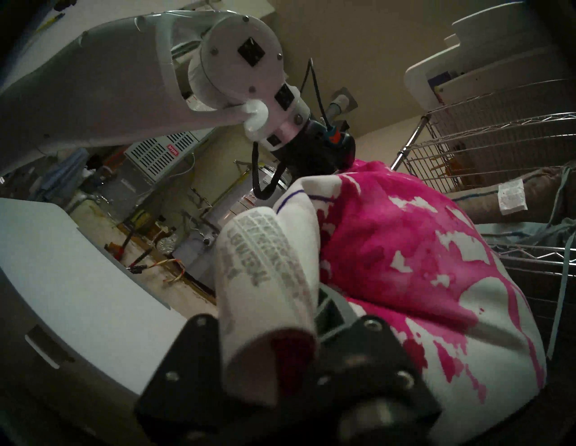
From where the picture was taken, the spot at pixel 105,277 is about 55.1 cm away.
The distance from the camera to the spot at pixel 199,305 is 188.2 cm.
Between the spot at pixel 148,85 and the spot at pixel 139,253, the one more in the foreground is the spot at pixel 148,85.
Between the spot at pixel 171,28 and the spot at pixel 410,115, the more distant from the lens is the spot at pixel 410,115.
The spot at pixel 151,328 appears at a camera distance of 52.6 cm.
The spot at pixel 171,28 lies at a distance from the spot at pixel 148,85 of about 5.4 cm.
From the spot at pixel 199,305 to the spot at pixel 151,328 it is 150.2 cm.
